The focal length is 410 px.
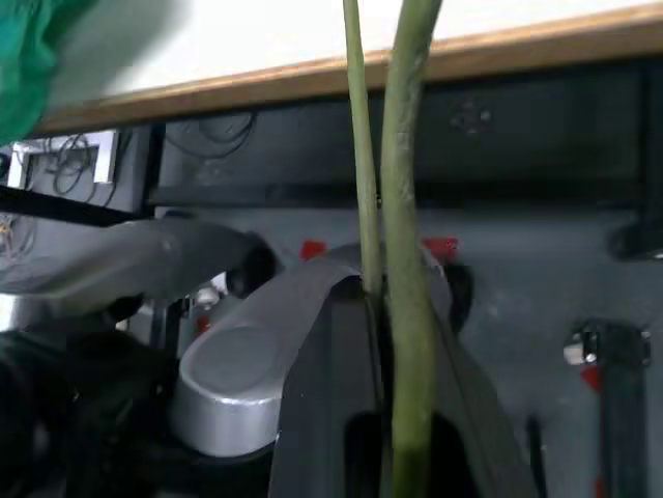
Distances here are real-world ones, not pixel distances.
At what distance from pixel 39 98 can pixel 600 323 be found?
31.86 inches

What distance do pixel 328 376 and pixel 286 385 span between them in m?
0.011

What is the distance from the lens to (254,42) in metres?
0.196

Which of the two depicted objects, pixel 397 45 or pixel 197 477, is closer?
pixel 397 45

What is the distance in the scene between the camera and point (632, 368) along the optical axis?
0.635 meters

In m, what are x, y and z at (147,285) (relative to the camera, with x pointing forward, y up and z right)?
(0.423, -0.038, -0.185)

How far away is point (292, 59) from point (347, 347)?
0.520ft

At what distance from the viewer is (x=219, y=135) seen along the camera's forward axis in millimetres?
1029

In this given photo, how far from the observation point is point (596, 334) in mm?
686

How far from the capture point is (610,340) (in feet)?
2.180

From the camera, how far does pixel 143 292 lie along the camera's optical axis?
41.9cm

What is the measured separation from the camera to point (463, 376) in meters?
0.065

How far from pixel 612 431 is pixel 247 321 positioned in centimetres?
64.7

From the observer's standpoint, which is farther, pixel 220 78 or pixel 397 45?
pixel 220 78

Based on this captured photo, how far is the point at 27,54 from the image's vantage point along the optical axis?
0.258 metres

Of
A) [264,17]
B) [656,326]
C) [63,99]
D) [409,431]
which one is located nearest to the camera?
[409,431]

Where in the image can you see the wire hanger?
[405, 187]

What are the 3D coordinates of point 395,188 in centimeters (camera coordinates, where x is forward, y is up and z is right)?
(6.6, 1.0, 1.1)
